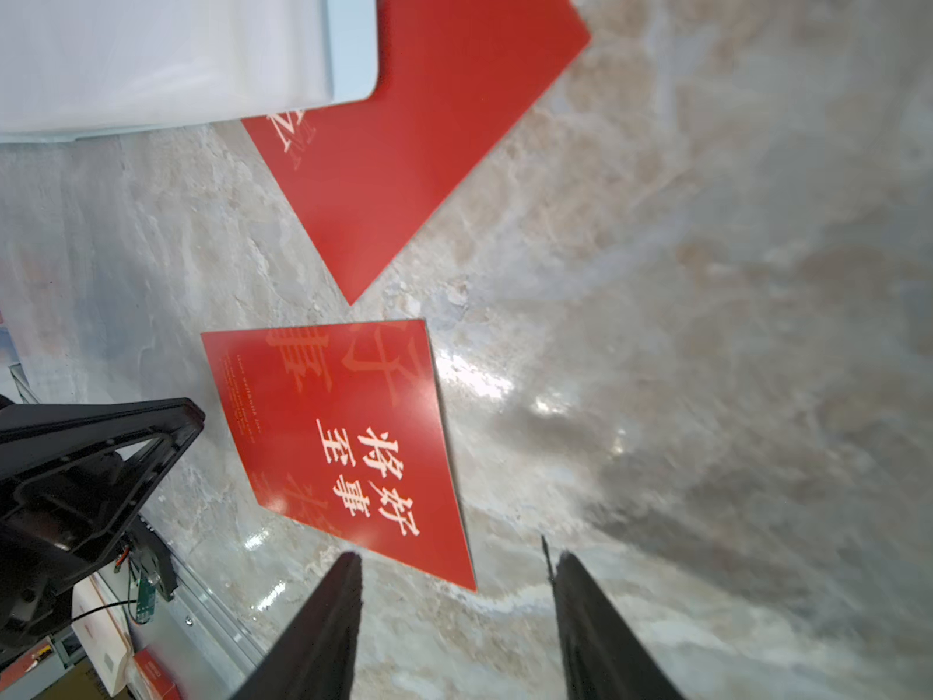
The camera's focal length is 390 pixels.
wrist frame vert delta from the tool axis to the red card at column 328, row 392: Up 0.5 cm.
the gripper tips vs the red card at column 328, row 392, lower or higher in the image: Lower.
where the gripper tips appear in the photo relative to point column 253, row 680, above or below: Above.
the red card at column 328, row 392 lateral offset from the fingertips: Left 5.5 cm.
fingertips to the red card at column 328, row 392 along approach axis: 6.8 cm.
